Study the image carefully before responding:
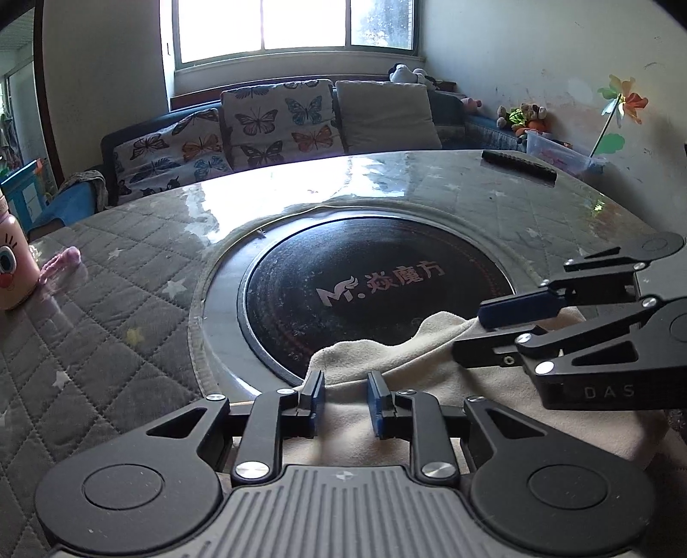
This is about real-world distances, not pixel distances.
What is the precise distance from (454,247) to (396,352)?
17.0 cm

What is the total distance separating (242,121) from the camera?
143.7 centimetres

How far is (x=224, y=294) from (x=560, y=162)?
67.82 inches

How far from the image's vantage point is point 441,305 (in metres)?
0.24

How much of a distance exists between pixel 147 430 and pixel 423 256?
0.27 metres

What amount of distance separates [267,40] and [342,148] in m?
1.40

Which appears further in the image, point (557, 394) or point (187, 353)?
point (187, 353)

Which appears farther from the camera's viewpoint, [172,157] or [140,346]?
[172,157]

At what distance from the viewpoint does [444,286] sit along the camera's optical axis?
0.26 m

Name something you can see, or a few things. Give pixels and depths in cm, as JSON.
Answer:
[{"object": "cloth", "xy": [348, 418], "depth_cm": 15.6}, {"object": "black disc", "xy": [365, 288], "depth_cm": 25.8}]

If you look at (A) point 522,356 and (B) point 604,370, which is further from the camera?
(A) point 522,356

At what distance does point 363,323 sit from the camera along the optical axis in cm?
22.8

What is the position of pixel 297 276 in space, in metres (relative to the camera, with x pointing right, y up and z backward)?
(-0.041, 0.020, -0.270)

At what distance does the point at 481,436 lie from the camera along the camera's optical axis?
7.4cm

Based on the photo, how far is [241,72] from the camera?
6.127 ft

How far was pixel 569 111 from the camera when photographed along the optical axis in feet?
4.14

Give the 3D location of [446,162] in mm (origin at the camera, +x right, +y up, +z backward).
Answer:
(188, 255, -534)

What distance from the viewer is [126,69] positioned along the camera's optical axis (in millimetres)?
1120
